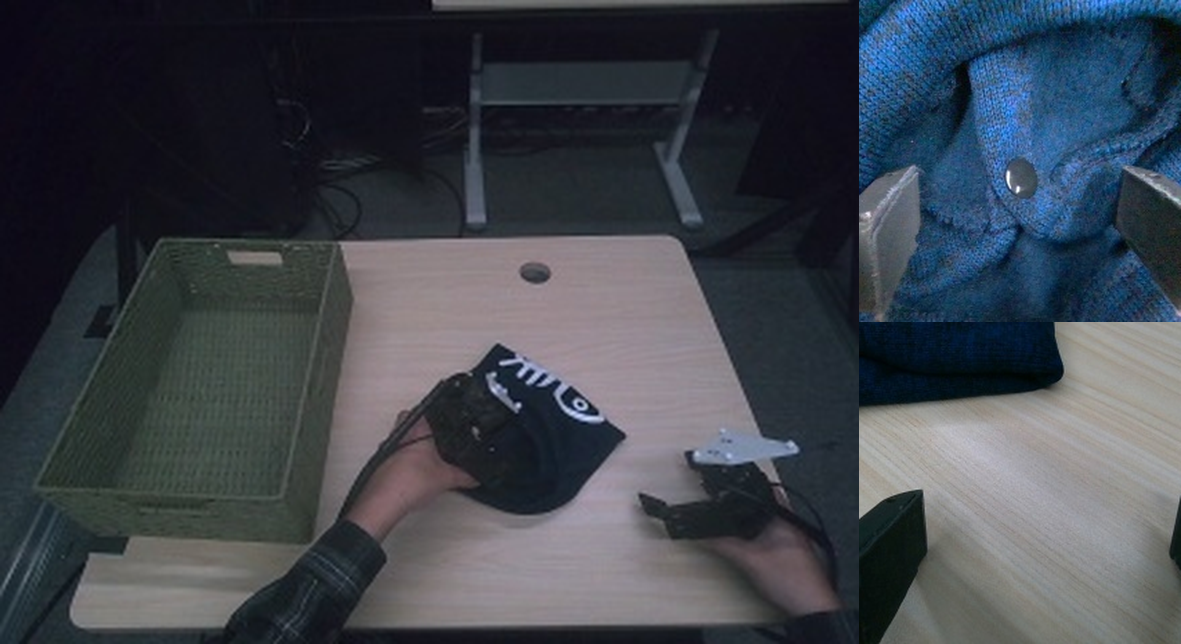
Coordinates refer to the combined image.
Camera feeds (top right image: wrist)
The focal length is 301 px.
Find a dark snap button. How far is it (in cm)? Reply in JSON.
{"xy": [1021, 178], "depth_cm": 10.5}
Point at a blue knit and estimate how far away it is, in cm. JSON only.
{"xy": [1086, 88], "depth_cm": 11.2}
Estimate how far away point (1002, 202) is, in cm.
10.6
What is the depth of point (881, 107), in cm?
8.9
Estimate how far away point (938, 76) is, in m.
0.09
